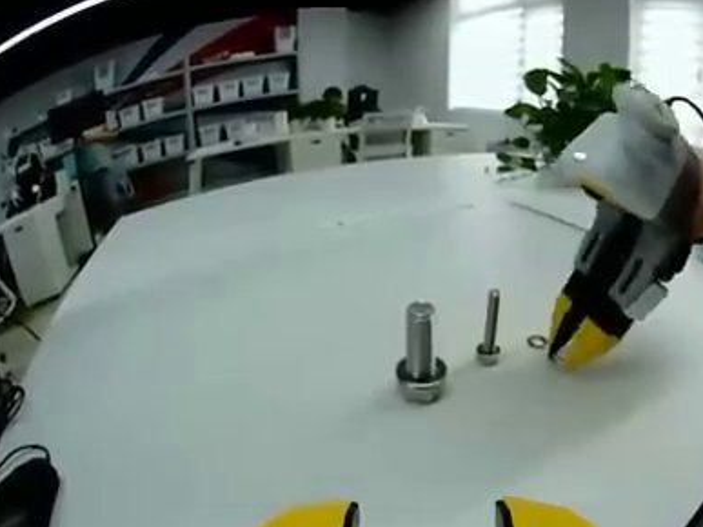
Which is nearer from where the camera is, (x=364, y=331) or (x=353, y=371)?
(x=353, y=371)

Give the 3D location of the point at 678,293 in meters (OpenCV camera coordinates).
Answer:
(0.401, 0.018, 0.350)

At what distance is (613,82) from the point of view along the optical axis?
749 mm

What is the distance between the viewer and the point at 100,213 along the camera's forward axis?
3667 millimetres

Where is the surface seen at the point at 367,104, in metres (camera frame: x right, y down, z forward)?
(0.115, -1.731, 3.931)

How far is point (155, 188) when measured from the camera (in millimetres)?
4678

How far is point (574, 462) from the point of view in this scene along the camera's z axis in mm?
180

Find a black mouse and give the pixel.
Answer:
[17,518]

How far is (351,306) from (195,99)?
5351mm

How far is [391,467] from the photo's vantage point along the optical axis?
20.2cm

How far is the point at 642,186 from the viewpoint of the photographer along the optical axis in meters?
0.175

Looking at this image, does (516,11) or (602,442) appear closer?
(602,442)

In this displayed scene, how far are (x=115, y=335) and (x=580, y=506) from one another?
0.470 m

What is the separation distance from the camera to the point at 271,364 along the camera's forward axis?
1.009 ft

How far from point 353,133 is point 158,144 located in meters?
3.142

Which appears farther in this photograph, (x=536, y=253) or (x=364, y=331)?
(x=536, y=253)

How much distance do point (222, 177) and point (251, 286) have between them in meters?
4.301

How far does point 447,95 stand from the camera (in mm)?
4153
